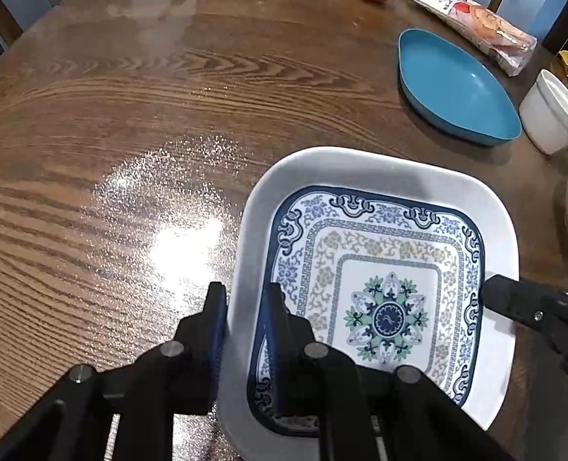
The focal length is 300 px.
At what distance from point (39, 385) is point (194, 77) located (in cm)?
23.2

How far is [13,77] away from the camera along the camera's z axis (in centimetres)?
18.4

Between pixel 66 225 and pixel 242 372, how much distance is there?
0.131 meters

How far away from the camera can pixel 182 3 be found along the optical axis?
24.0cm

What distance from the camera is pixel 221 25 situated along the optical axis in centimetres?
22.6

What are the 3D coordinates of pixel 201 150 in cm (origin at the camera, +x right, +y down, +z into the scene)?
(-5.0, -4.8, 17.3)

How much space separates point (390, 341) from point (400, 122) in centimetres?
15.5

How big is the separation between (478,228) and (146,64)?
0.264m

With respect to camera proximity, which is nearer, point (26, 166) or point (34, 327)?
point (34, 327)

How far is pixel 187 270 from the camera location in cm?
14.7

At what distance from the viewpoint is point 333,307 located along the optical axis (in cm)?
13.2

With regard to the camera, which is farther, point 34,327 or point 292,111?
point 292,111

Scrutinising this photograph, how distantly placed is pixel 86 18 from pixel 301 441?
42.3 cm

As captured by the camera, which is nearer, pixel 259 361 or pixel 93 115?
pixel 259 361

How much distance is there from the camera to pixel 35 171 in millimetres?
153

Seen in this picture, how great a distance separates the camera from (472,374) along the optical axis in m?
0.128

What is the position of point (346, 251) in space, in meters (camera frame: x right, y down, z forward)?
(0.029, 0.010, 0.139)

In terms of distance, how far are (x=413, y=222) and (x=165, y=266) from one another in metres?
0.130

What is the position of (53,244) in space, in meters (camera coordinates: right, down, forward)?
(-0.134, 0.010, 0.139)

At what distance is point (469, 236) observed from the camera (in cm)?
14.8

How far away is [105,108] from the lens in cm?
17.8
